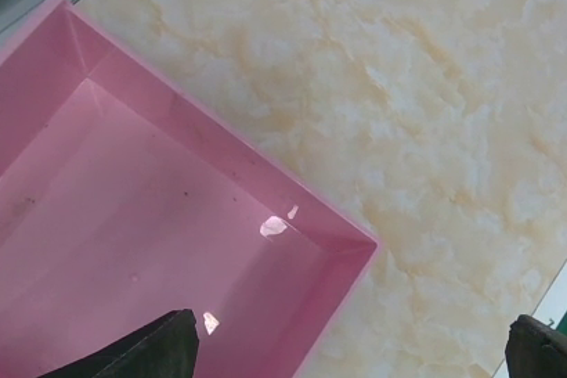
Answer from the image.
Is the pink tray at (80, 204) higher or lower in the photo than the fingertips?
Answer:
The pink tray at (80, 204) is higher in the photo.
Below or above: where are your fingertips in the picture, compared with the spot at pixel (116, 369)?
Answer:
The fingertips appear above the spot at pixel (116, 369) in the picture.
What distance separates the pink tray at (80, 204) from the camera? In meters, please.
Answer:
Estimated at 0.272 metres.
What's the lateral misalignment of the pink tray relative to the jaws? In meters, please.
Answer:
Roughly 0.136 metres to the left for the pink tray.
